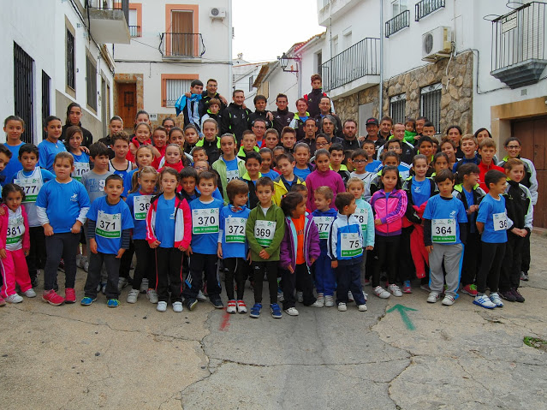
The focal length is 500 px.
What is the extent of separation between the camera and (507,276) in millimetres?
5851

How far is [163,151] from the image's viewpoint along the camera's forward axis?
7.15m

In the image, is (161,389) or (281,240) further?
(281,240)

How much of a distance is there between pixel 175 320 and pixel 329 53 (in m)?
17.7

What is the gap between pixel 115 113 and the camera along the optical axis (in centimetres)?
2400

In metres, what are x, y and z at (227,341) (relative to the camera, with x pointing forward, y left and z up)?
(4.52, 0.42, -1.23)

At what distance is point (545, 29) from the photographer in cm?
948

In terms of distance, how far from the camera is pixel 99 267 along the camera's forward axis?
209 inches

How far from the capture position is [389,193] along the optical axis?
608 cm

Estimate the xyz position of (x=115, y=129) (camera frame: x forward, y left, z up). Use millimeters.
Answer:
(7362, 2315, 1108)

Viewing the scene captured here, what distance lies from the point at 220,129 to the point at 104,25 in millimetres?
6664

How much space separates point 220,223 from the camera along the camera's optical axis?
5.38 m

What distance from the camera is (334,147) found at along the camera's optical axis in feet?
21.2

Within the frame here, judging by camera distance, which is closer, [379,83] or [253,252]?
[253,252]

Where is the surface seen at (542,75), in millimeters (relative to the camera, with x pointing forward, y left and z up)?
(9625, -5194, 2498)

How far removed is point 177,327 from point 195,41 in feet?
72.2

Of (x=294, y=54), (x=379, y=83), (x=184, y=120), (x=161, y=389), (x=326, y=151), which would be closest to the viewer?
(x=161, y=389)

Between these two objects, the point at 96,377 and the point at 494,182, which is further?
the point at 494,182

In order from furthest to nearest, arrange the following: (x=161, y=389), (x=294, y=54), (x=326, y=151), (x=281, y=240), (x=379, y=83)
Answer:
(x=294, y=54) > (x=379, y=83) > (x=326, y=151) > (x=281, y=240) > (x=161, y=389)

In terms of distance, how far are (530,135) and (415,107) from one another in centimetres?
397

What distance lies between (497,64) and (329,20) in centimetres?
1114

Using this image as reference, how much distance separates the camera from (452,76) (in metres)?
12.2

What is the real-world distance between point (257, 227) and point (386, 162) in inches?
85.2
